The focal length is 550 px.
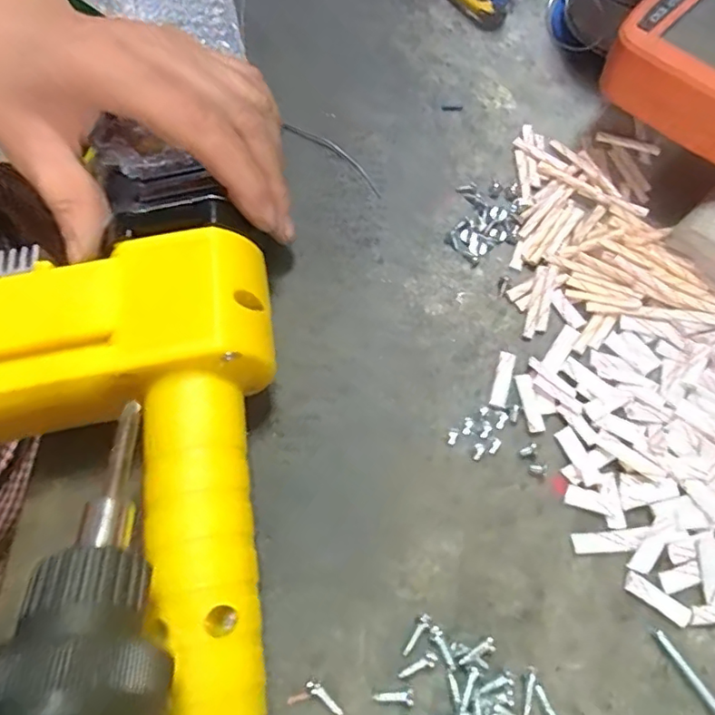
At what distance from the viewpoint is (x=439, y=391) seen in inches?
8.92

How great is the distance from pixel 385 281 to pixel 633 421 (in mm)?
115

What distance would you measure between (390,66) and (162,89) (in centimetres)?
13.7

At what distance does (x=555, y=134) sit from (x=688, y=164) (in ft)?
0.205

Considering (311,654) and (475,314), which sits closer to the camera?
(311,654)

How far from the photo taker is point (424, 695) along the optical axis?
0.199m

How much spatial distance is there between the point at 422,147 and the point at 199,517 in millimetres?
190

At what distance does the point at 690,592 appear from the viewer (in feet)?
0.664

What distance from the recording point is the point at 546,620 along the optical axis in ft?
0.668

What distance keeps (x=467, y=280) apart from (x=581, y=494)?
0.097m

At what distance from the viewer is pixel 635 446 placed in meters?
0.213

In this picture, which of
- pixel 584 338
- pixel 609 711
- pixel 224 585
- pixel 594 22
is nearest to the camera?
pixel 224 585

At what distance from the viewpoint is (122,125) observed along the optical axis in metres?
0.230

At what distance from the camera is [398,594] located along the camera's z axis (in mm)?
207

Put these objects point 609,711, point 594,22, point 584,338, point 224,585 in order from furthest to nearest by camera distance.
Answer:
point 594,22, point 584,338, point 609,711, point 224,585

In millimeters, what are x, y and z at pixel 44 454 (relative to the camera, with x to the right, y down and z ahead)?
(-121, 36, 225)

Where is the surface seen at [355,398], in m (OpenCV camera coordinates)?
(-0.001, 0.016, 0.227)

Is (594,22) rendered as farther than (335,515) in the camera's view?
Yes

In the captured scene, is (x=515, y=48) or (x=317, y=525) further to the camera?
(x=515, y=48)

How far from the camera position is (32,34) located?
0.628 feet

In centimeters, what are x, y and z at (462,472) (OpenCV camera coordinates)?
(4.1, 4.3, 21.8)

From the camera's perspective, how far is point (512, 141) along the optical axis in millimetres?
257

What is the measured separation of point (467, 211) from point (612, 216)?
65mm
